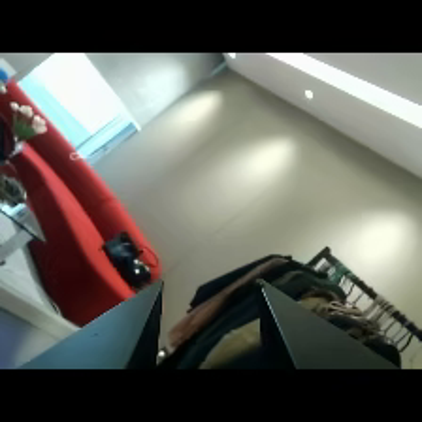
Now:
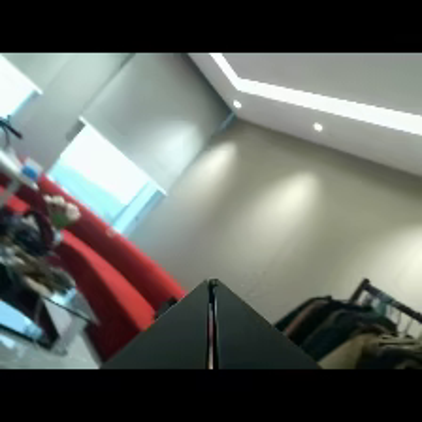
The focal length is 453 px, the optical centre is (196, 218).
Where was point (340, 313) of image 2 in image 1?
[296, 274]
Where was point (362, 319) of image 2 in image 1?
[317, 284]
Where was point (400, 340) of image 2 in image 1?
[348, 309]
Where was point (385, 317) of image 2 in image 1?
[338, 286]
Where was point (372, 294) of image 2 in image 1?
[330, 263]
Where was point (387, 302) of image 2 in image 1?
[343, 273]
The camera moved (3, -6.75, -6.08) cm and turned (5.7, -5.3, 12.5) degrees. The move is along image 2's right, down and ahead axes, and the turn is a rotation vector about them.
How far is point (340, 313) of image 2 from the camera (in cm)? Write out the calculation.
In image 1: (296, 274)
Lens distortion: small
Without the rotation = (296, 274) rotated by (-5.7, 5.3, -12.5) degrees = (358, 293)
Disparity in y = 293 − 313 = -20 px
Pixels from centre = 293 − 218 = 75 px
Depth = (focal length × move down − pixels from centre × move ahead) ÷ disparity = (453 × (-6.75) − 75 × (-6.08)) ÷ (-20) = (-3057.75 − (-456)) ÷ (-20) = -2601.75 ÷ (-20) = 130.1 cm
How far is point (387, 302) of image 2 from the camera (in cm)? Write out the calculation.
In image 1: (343, 273)
Lens distortion: small
Without the rotation = (343, 273) rotated by (-5.7, 5.3, -12.5) degrees = (407, 282)
Disparity in x = 407 − 387 = 20 px
Pixels from centre = 407 − 196 = 211 px
Depth = (focal length × move right − pixels from centre × move ahead) ÷ disparity = (453 × 3 − 211 × (-6.08)) ÷ 20 = (1359 − (-1282.88)) ÷ 20 = 2641.88 ÷ 20 = 132.1 cm
